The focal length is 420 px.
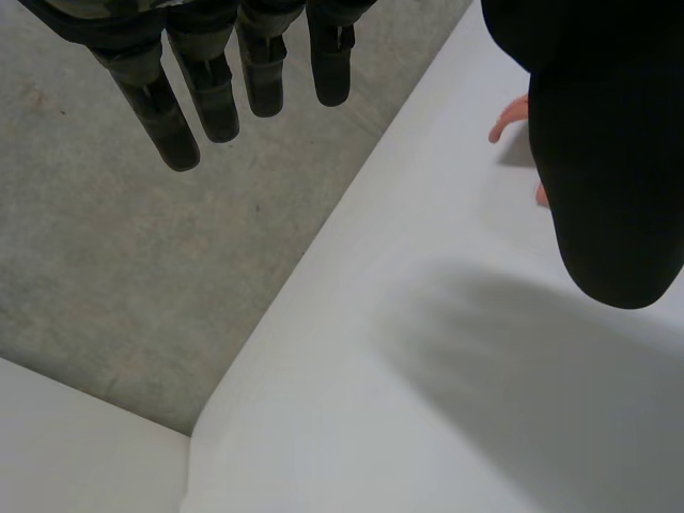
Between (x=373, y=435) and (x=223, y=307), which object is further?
(x=223, y=307)

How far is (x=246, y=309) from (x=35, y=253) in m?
0.293

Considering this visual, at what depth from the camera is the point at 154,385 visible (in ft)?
2.091

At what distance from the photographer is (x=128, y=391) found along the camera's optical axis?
62.8 centimetres

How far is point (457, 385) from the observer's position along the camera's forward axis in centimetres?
24.1

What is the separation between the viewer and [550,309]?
216 mm

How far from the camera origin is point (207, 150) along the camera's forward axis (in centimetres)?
60.1

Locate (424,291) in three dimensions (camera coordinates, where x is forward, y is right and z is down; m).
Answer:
(0.322, 0.063, 0.024)

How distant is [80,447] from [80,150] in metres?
0.374

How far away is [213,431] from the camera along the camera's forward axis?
56.2cm

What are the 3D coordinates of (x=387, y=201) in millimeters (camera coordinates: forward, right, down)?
(494, 52, -69)

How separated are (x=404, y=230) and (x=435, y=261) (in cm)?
8.5

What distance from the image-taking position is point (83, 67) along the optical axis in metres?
0.538

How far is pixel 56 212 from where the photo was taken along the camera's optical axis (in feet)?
1.829

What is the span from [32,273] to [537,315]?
0.624 meters

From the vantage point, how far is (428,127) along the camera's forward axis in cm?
51.9

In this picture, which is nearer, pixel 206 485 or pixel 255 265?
pixel 206 485

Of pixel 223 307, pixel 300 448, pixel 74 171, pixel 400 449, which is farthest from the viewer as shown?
pixel 223 307

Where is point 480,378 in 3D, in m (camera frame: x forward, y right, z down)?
(0.230, 0.076, 0.065)

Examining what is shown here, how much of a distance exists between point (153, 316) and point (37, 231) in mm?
187

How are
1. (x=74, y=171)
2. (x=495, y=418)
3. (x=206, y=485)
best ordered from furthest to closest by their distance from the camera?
(x=74, y=171) > (x=206, y=485) > (x=495, y=418)

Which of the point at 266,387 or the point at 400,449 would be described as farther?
the point at 266,387

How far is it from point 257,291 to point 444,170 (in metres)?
0.367
